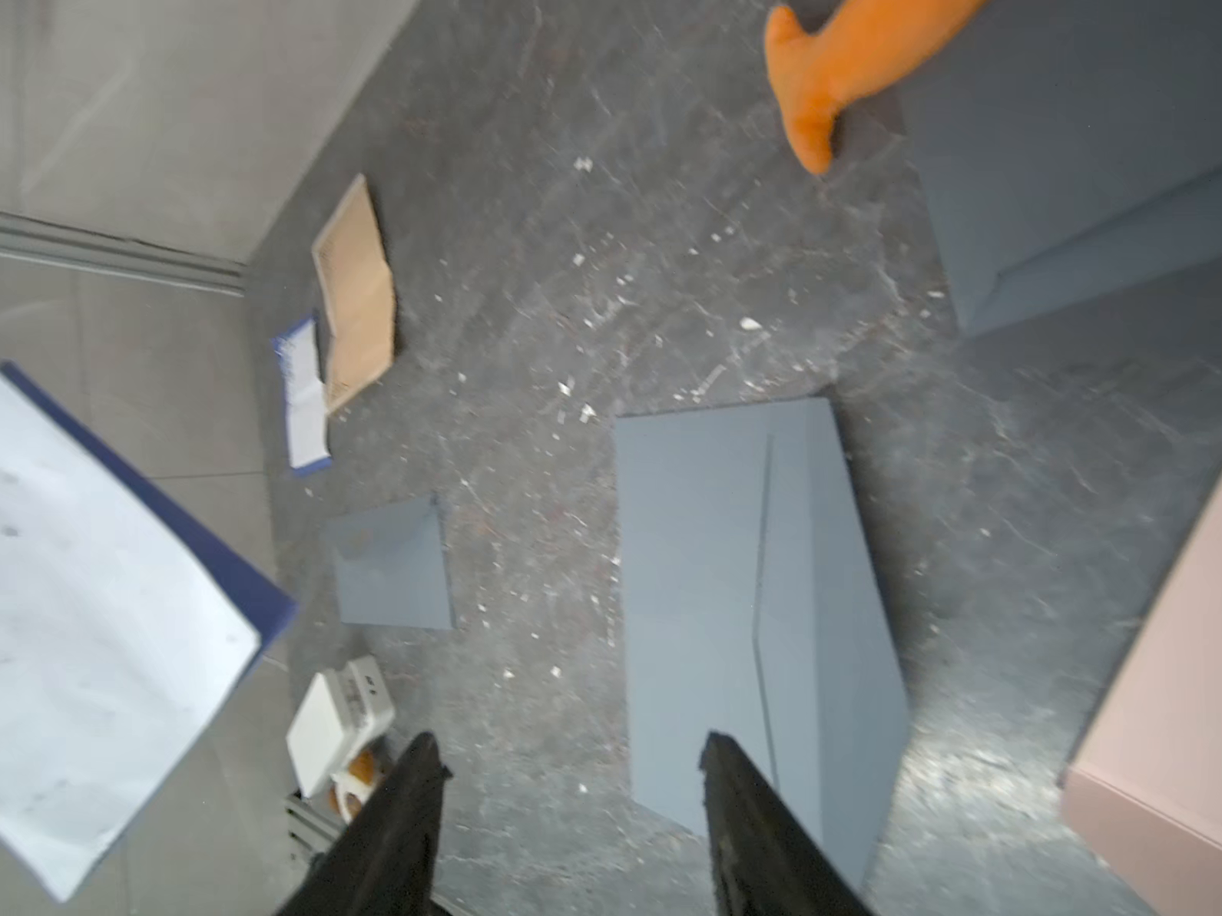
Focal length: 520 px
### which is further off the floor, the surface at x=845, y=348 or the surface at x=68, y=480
The surface at x=68, y=480.

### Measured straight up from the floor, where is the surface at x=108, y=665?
9 inches.

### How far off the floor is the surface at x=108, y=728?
9 inches.

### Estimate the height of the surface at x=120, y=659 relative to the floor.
9 inches.

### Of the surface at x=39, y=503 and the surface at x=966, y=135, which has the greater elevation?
The surface at x=39, y=503.

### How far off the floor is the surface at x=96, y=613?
9 inches.

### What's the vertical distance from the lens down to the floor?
10 inches.

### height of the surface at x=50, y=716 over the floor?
9 inches.

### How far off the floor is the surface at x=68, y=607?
9 inches.

